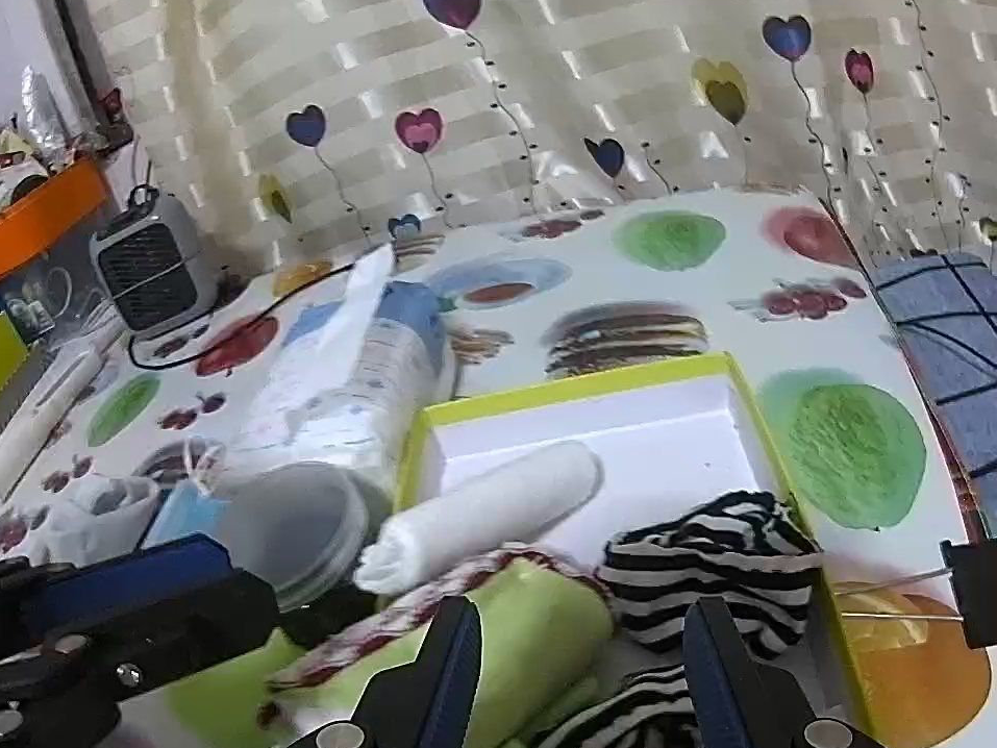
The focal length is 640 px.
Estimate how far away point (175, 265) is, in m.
0.511
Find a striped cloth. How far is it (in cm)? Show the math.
Pixel: (739, 547)
Edges: (619, 625), (818, 550)
Size in pixels = sqrt((818 - 619)^2 + (625 - 550)^2) = 213 px
Actual size ≈ 7.1 cm
Distance from the camera = focal length * actual size / size in pixels = 640 * 7.1 / 213 = 21.3 cm
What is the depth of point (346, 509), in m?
0.222
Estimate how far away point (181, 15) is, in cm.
46.4
